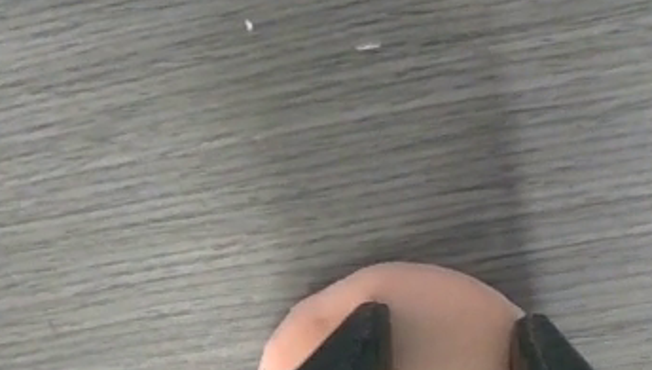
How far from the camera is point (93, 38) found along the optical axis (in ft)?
0.53

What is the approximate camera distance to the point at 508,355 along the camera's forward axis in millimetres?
145

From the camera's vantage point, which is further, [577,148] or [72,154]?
[72,154]

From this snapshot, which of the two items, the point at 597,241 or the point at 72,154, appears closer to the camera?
the point at 597,241

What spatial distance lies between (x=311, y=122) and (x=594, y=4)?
55 millimetres

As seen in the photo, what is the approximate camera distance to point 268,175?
0.16 m

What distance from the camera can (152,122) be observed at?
6.35 inches

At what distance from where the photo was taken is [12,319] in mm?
177

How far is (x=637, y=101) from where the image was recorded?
13.9cm

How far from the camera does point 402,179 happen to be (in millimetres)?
152

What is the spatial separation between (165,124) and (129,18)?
20 millimetres

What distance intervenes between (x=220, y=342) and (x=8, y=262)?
1.78 inches

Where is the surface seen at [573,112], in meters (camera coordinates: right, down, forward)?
(0.044, -0.013, 0.142)

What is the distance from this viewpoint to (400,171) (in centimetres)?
15.2

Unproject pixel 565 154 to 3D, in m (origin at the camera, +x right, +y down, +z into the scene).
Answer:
(0.043, -0.006, 0.144)

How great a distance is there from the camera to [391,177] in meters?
0.15

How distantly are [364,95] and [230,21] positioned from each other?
0.03m

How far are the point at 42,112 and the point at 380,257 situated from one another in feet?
0.23

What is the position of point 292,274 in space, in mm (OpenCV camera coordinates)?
(-6, 17, 161)
